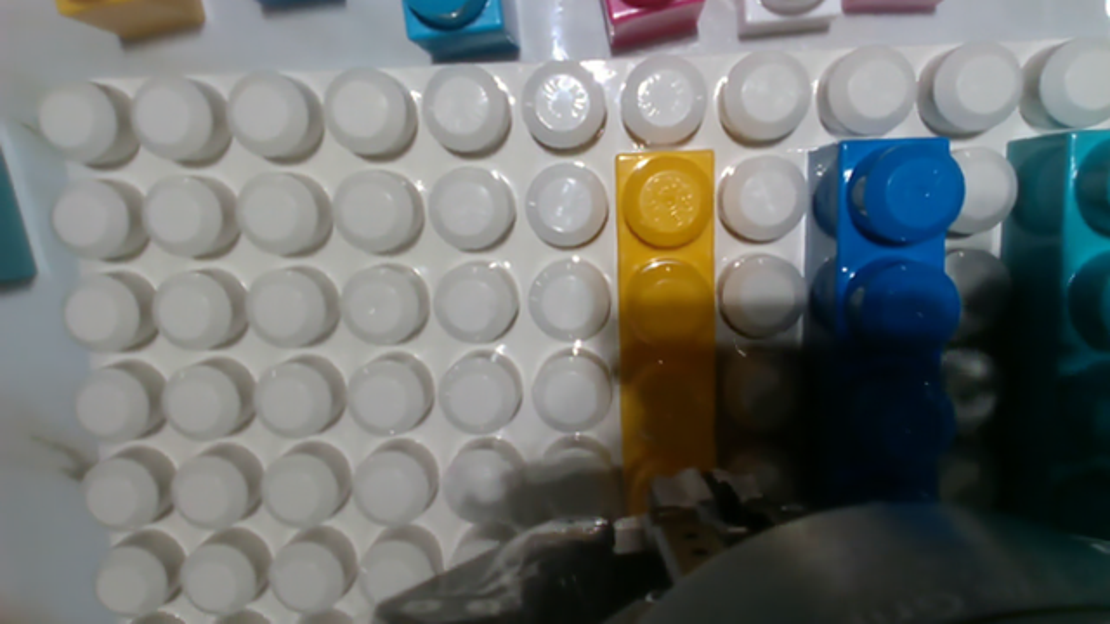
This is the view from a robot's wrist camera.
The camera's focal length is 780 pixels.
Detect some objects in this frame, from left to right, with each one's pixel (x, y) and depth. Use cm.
1. blue toy brick: [16, 255], 29.7 cm
2. white studded baseplate: [404, 314], 26.2 cm
3. yellow toy brick: [665, 200], 23.4 cm
4. blue toy brick: [883, 299], 21.8 cm
5. blue toy brick: [1057, 236], 23.1 cm

